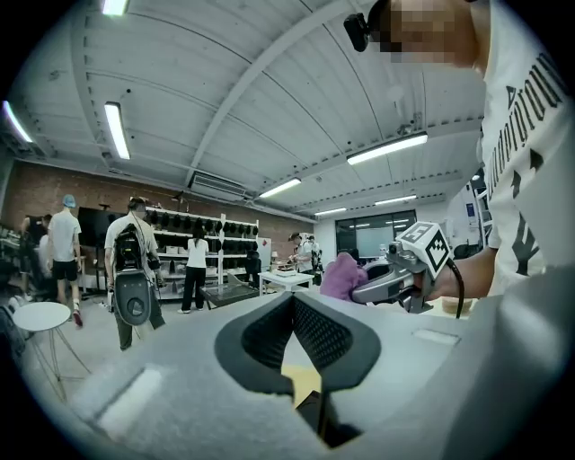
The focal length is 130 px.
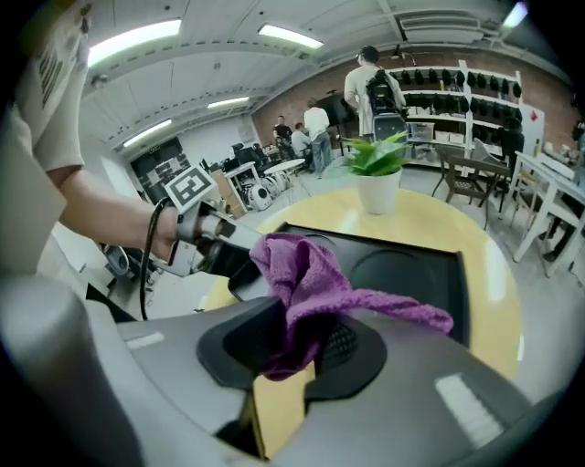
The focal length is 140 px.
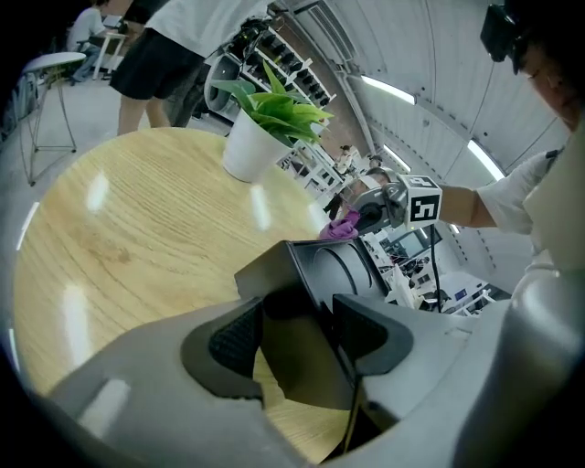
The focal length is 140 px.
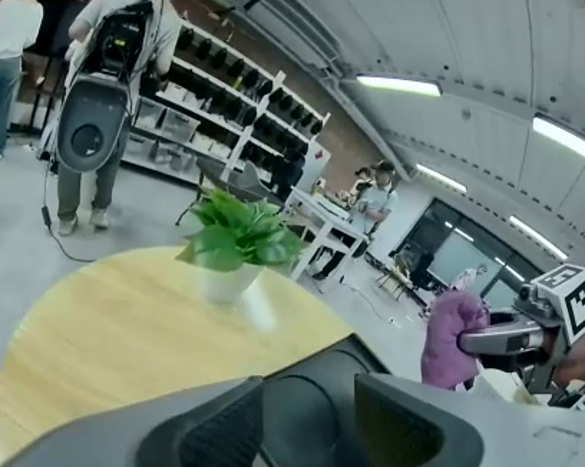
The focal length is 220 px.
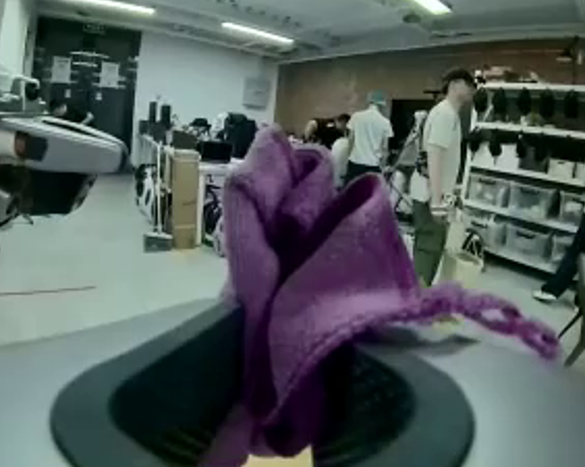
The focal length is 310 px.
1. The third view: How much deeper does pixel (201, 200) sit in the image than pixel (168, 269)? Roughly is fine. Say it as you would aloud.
six centimetres
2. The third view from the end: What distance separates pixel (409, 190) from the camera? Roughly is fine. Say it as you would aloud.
twenty centimetres
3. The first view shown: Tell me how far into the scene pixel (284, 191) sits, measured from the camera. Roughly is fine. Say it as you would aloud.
four hundred one centimetres
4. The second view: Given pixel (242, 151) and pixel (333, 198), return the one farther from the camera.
pixel (242, 151)
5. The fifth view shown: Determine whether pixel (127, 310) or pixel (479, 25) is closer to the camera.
pixel (127, 310)
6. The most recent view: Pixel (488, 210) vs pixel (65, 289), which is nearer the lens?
pixel (65, 289)
